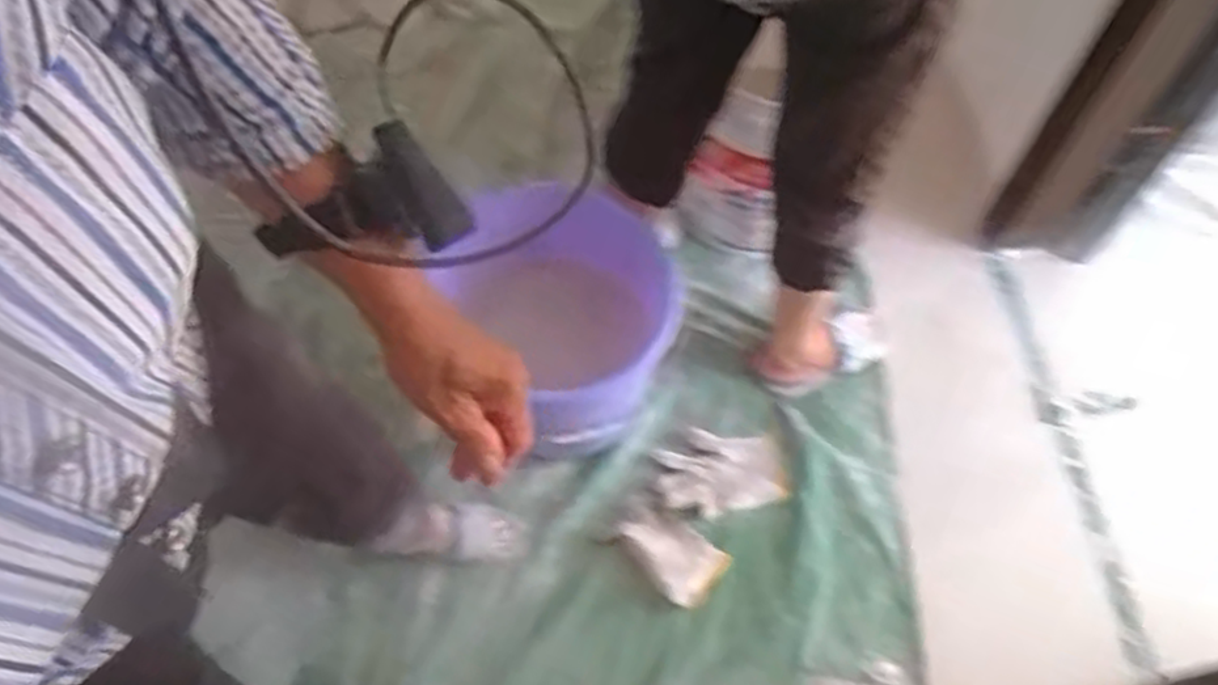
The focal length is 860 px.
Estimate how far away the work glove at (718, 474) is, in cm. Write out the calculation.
Endpoints: (651, 475), (788, 475)
Physical size ≈ 21.7 cm
Size in the image = 788 - 651 = 137 px
Depth = focal length * physical size / size in the image = 860 * 21.7 / 137 = 136.2 cm
